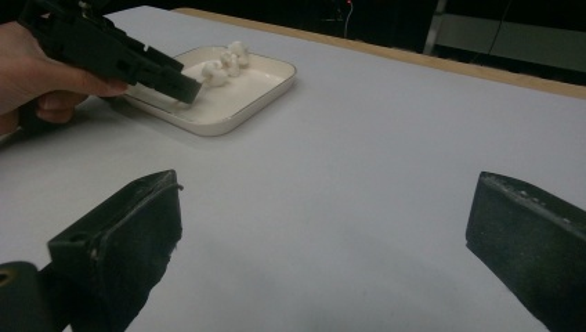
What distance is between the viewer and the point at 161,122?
0.935 ft

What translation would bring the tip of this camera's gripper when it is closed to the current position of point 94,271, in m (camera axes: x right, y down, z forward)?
(-0.045, 0.013, -0.058)

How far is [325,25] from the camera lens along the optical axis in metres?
1.71

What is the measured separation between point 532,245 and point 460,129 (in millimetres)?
236

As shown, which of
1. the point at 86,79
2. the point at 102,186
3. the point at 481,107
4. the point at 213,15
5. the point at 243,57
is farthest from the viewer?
the point at 213,15

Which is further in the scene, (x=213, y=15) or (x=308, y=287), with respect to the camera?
(x=213, y=15)

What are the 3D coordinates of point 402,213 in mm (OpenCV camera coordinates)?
(74, 32, 201)

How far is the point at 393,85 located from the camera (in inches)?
13.54

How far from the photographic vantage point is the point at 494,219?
0.08 metres

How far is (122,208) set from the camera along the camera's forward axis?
0.06 meters

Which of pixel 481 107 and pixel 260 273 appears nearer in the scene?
pixel 260 273

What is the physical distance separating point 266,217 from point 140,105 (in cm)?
18.1

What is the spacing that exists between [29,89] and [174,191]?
0.768 feet

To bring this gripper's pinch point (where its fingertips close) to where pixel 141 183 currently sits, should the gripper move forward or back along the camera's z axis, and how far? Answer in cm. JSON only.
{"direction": "back", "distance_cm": 3.7}

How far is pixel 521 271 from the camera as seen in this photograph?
7.2 cm

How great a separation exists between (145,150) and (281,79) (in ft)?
0.56

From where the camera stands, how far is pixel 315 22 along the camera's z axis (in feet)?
5.43

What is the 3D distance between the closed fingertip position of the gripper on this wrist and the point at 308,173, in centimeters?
11.8

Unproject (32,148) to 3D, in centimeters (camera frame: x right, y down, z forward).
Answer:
(-22.2, -1.5, 25.4)

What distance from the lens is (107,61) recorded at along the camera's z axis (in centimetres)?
24.1

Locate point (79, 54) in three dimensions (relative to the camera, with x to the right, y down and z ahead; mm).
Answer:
(-166, -87, 232)

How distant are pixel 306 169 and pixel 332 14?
1.72 metres

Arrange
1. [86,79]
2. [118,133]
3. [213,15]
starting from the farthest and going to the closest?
[213,15] > [118,133] > [86,79]

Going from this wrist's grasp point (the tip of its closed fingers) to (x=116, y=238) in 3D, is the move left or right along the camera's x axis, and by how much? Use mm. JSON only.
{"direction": "left", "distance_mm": 44}

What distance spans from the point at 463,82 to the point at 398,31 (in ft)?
4.81

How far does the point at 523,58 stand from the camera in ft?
4.42

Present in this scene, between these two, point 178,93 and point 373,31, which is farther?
point 373,31
